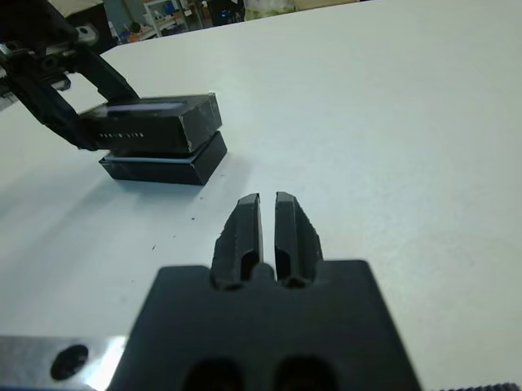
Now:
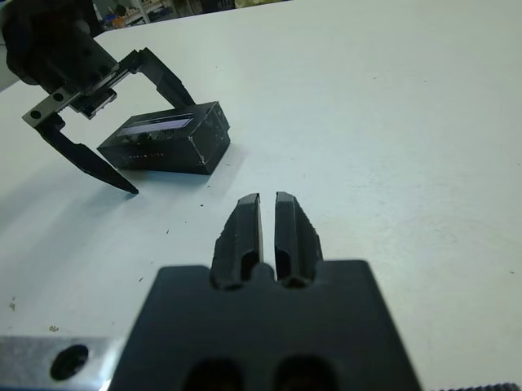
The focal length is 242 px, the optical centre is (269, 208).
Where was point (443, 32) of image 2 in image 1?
[452, 39]
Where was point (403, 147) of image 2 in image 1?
[411, 157]
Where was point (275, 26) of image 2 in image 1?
[280, 37]
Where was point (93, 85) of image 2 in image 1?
moved
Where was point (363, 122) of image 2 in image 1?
[367, 130]
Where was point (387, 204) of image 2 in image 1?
[394, 219]
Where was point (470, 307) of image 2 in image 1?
[492, 343]
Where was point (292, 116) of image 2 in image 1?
[293, 124]
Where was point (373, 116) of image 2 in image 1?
[378, 124]
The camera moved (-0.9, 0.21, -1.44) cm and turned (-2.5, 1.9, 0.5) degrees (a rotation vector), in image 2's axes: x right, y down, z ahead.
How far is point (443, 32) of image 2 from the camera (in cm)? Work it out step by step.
Same point in image 1: (452, 39)
Lens distortion: too large to triangulate
Depth by eye ≈ 31.0 cm
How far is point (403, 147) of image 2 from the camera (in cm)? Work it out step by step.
Same point in image 1: (411, 157)
Lens distortion: small
With the camera's turn undone = (411, 157) rotated by (2.5, -1.9, -0.5) degrees = (401, 146)
Parallax in x = 401 − 403 = -2 px, too small to triangulate
Depth by eye ≈ 19.0 cm
